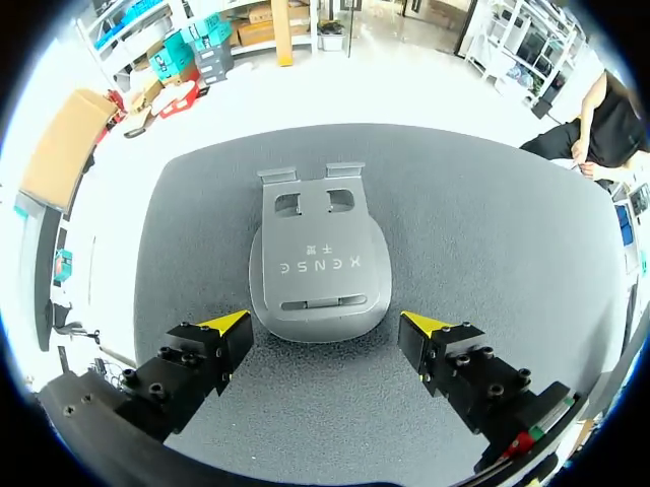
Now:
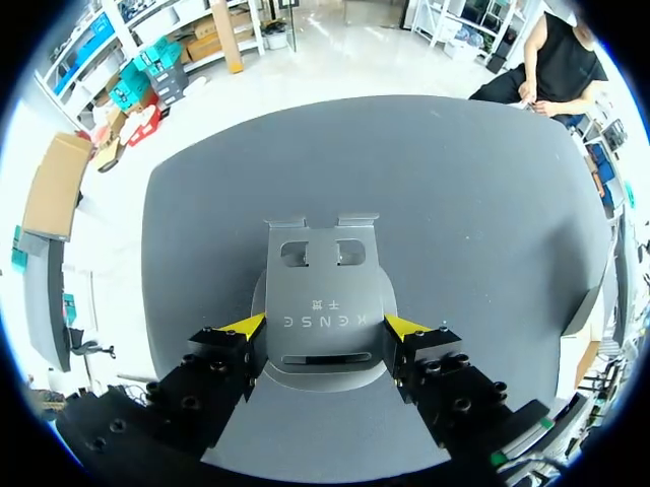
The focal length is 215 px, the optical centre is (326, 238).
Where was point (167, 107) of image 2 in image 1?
[206, 86]
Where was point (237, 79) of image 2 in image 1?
[284, 72]
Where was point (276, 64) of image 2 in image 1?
[327, 65]
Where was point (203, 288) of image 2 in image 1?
[234, 389]
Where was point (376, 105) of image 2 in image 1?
[493, 153]
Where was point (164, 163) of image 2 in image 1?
[184, 156]
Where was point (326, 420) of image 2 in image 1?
out of view
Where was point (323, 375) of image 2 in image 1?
moved
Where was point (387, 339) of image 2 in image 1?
on the gripper
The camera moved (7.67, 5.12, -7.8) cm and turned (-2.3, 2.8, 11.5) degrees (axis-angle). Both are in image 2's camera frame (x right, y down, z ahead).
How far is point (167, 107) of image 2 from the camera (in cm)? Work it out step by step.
In image 1: (206, 86)
Lens distortion: too large to triangulate
Depth ≈ 128.7 cm
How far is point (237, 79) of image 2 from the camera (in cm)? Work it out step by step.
In image 1: (284, 72)
Lens distortion: too large to triangulate
Depth ≈ 131.6 cm
